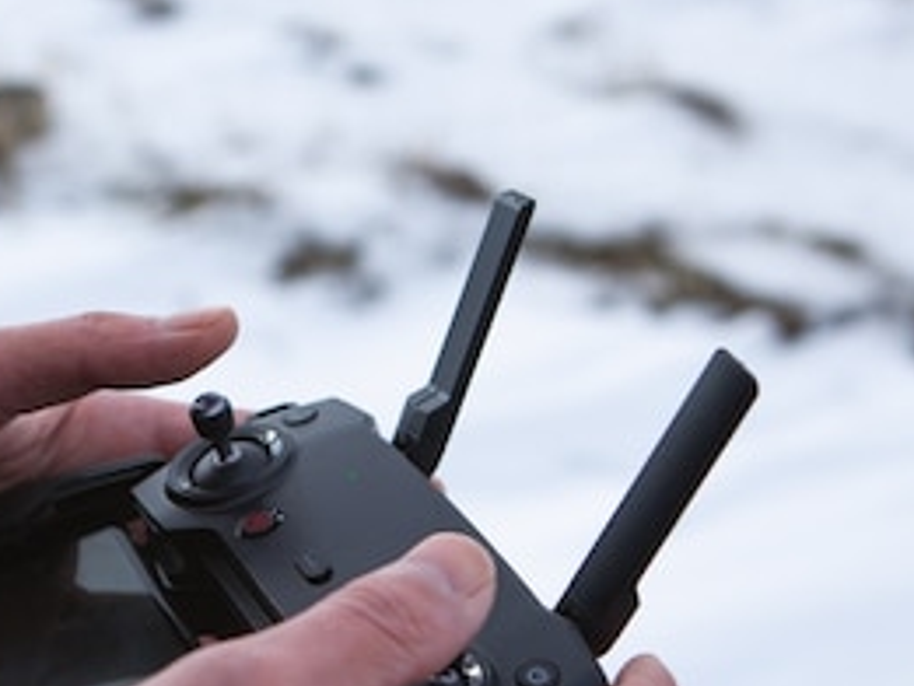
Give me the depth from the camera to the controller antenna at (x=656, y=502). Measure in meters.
0.662
